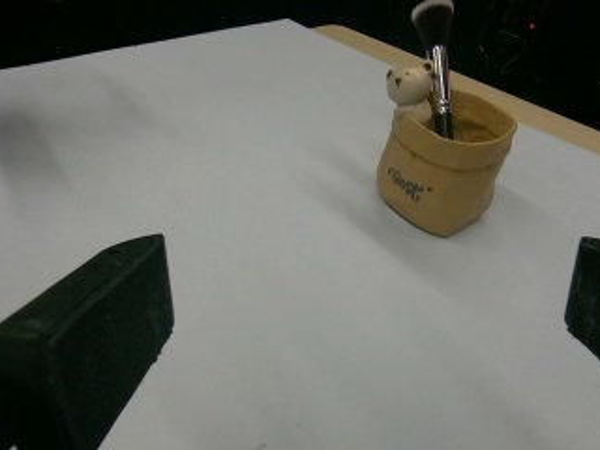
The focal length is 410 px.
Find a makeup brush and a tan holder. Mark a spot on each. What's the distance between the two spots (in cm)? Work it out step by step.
Makeup brush: at (434, 32), depth ≈ 27.2 cm
Tan holder: at (437, 171), depth ≈ 25.2 cm
Gap across the image ≈ 9.6 cm
Depth gap = 27.2 − 25.2 = 2.0 cm
Distance = √(gap across the image² + depth gap²) = √(9.6² + 2.0²) = 9.8 cm
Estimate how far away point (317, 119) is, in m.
0.412
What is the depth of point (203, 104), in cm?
42.5
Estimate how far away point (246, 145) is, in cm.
36.9
